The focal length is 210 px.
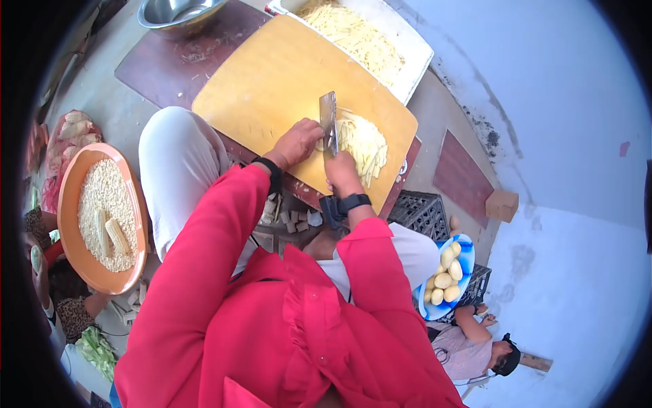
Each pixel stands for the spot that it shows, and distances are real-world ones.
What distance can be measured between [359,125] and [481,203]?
1.448 metres

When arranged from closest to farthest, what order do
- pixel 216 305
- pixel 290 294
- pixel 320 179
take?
pixel 216 305
pixel 290 294
pixel 320 179

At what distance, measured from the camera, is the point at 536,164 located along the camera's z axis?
3.881 ft

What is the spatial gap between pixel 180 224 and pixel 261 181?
6.26 inches

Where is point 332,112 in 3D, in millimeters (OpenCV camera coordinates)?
(-23, -209, 424)

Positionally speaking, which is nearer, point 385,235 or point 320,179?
point 385,235

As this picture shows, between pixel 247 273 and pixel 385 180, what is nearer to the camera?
pixel 247 273

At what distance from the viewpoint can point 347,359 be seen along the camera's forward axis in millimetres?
183

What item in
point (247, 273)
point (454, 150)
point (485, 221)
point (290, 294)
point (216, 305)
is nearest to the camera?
point (216, 305)

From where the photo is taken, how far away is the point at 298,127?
437 mm

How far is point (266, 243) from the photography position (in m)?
0.741

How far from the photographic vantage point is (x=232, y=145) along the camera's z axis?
42.2 centimetres

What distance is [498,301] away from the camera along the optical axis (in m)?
1.494

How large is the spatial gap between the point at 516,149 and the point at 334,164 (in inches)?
64.27

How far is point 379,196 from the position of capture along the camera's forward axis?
0.624 m

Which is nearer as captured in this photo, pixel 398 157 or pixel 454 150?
pixel 398 157

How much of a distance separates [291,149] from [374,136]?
0.249 metres

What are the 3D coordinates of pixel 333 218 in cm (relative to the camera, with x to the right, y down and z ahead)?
(-1.9, 2.1, 41.2)

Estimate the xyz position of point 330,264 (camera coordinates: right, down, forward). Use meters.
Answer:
(-0.031, 0.140, 0.506)

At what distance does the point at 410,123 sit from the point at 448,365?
110.8 cm

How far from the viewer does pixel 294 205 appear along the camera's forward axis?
0.779 meters

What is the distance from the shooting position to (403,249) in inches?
17.91

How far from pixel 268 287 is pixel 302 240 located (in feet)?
1.893
